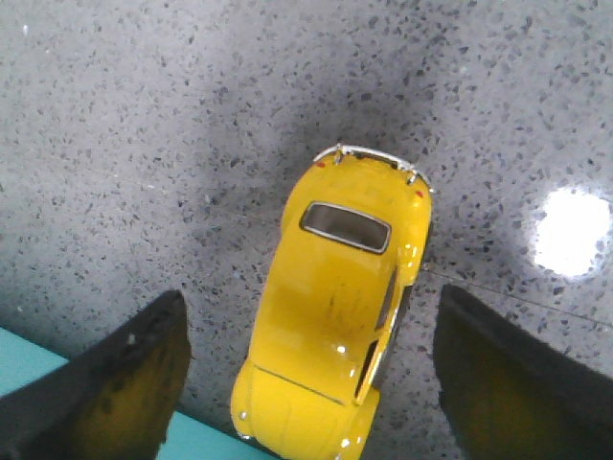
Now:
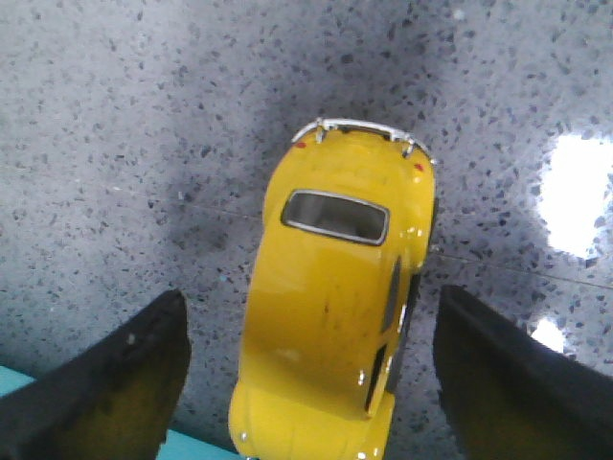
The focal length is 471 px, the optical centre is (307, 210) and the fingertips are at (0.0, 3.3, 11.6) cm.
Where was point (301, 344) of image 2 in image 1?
[306, 331]
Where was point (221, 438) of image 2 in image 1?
[218, 422]
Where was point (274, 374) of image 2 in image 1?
[279, 356]
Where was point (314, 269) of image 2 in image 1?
[323, 269]
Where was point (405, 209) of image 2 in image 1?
[405, 227]
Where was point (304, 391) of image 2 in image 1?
[303, 373]
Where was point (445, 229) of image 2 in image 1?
[437, 250]
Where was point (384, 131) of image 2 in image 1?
[392, 161]
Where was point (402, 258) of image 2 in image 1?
[398, 269]
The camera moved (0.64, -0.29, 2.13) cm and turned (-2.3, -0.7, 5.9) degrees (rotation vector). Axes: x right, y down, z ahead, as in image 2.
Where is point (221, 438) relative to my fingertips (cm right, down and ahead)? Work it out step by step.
Same point in image 1: (218, 422)
Lens distortion: small
Corrected for the turn = (218, 422) rotated by (2.3, 0.7, -5.9) degrees = (246, 407)
Parallax in y = 407 - 438 = -31 px
Pixels from centre = 407 - 210 = 197 px
Depth = (focal length * move down - pixels from centre * move ahead) / parallax = (471 * (-0.29) - 197 * 2.13) / (-31) = (-136.59 - 419.61) / (-31) = -556.2 / (-31) = 17.9 cm
Right of the camera = (x - centre x) * depth / focal length = (221 - 307) * 17.9 / 471 = -3.3 cm
Down from the camera = (y - centre y) * depth / focal length = (438 - 210) * 17.9 / 471 = 8.7 cm
Offset = (right, down, depth) - fingertips = (-3.3, 8.7, 17.9) - (0.0, 3.3, 11.6) = (-3.3, 5.4, 6.3) cm
Is that point where the fingertips would close? no
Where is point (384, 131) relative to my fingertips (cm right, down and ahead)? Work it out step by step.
Same point in image 1: (392, 161)
Lens distortion: small
Corrected for the turn = (392, 161) rotated by (2.3, 0.7, -5.9) degrees = (392, 133)
Parallax in x = 392 - 384 = 8 px, too small to triangulate
Depth by eye ≈ 12.9 cm
Right of the camera = (x - centre x) * depth / focal length = (384 - 307) * 12.9 / 471 = 2.1 cm
Down from the camera = (y - centre y) * depth / focal length = (131 - 210) * 12.9 / 471 = -2.2 cm
Offset = (right, down, depth) - fingertips = (2.1, -2.2, 12.9) - (0.0, 3.3, 11.6) = (2.1, -5.5, 1.3) cm
Is that point where the fingertips would close? no
